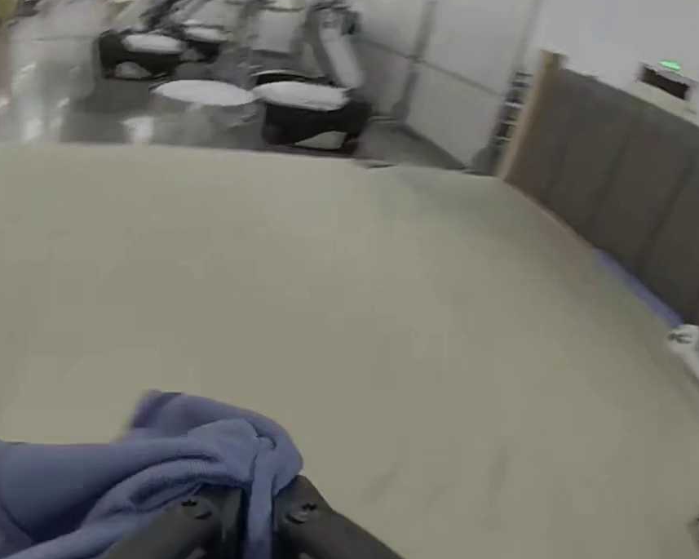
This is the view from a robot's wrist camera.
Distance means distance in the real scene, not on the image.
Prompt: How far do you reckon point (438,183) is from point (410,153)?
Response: 2.11 meters.

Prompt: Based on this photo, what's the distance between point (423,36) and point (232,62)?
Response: 2.24 meters.

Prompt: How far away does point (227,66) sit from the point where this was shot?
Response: 4.36 meters.

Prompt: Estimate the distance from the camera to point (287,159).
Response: 0.96 meters.

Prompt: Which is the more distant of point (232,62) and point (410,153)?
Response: Point (232,62).

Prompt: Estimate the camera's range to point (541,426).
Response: 0.46 meters.

